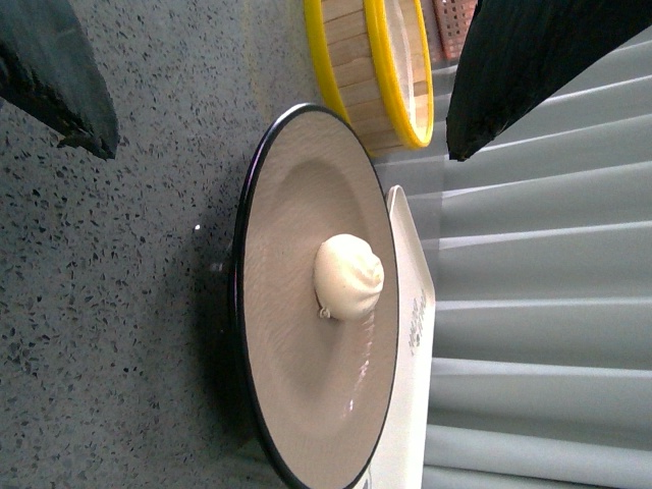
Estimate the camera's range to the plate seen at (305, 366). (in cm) 24.5 cm
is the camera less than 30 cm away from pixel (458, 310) no
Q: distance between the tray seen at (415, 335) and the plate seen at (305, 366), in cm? 37.6 cm
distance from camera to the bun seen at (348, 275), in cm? 25.3 cm
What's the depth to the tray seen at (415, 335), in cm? 58.7 cm
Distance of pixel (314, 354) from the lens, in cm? 25.7 cm
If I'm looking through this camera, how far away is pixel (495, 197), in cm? 87.8 cm
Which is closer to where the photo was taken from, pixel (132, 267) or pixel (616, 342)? pixel (132, 267)
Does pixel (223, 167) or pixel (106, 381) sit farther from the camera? pixel (223, 167)
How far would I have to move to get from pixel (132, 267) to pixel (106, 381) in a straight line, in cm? 4.5 cm
